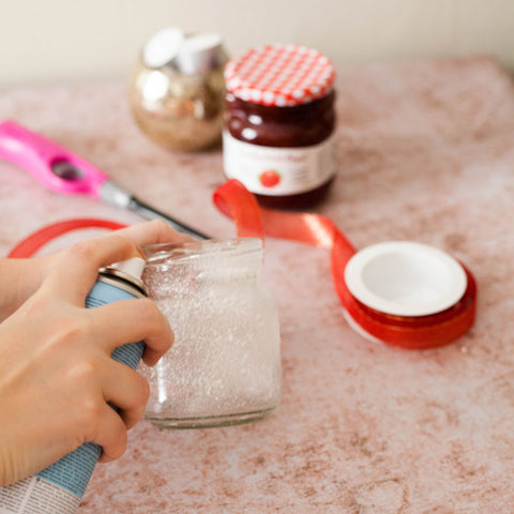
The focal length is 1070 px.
From the viewpoint of this photo, the white spray nozzle is 0.54 metres away.
Straight-line distance, the glass jar at (212,334) to the jam jar at (281,124): 0.16 metres.
The camera sees the red gingham jar lid at a depth of 0.68 metres.
